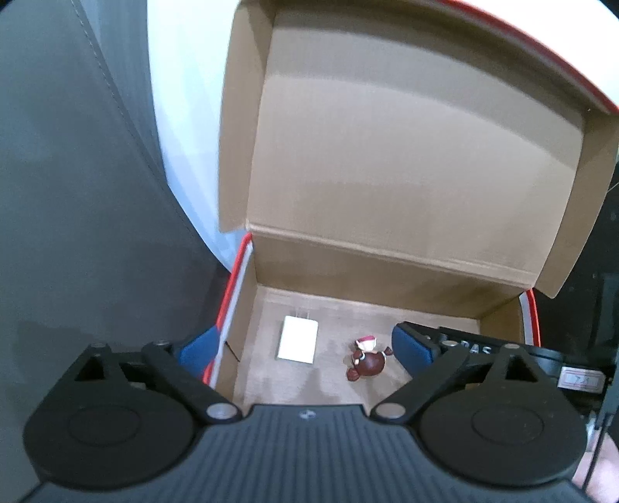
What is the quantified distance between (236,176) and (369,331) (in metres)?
0.23

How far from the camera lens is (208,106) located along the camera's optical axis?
26.1 centimetres

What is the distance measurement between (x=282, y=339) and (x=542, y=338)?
12.83 inches

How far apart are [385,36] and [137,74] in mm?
245

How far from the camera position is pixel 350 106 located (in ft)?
0.65

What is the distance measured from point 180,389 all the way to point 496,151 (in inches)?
10.43

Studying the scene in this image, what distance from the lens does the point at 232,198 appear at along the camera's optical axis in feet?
0.74

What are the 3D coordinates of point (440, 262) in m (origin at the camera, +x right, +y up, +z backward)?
(0.124, -0.004, -0.249)

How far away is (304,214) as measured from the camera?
0.24 m

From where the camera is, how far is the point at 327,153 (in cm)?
21.7

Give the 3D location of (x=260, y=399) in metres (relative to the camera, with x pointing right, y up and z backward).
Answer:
(-0.048, -0.147, -0.276)

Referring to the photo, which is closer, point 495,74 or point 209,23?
point 495,74

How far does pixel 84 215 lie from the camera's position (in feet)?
0.43

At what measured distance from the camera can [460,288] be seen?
0.28 m

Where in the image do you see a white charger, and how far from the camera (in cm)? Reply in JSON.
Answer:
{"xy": [296, 339], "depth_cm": 29.6}

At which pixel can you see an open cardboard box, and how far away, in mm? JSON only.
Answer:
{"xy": [425, 266], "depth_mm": 255}

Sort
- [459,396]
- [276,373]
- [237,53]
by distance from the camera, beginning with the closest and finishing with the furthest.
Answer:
1. [459,396]
2. [237,53]
3. [276,373]

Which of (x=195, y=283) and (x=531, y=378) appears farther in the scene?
(x=195, y=283)

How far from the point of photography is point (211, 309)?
294mm
